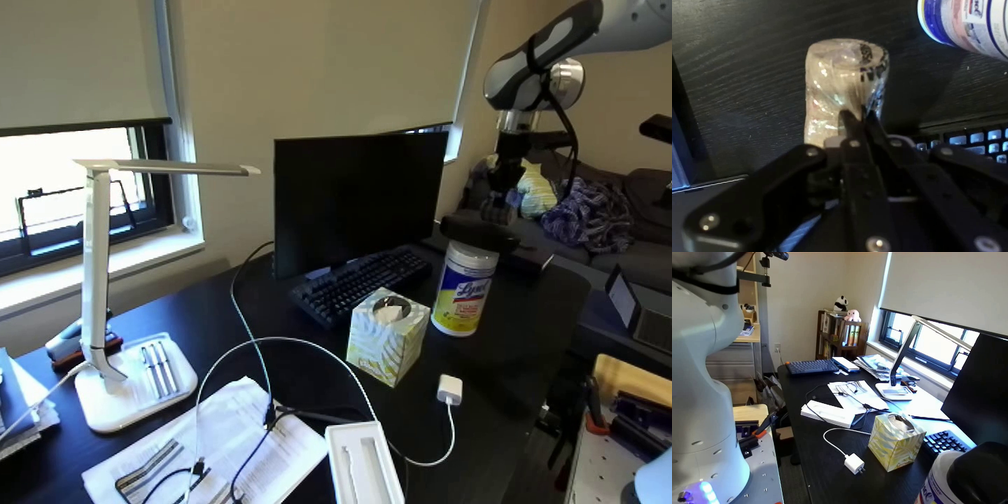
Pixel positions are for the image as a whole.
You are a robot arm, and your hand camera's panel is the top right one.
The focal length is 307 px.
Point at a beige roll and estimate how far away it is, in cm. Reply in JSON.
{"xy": [841, 72], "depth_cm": 16.3}
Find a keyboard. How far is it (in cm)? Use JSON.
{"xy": [1007, 147], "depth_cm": 41.7}
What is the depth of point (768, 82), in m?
0.42
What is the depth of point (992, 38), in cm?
25.0
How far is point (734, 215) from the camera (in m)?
0.09
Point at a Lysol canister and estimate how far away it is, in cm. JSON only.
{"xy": [982, 9], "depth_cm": 25.2}
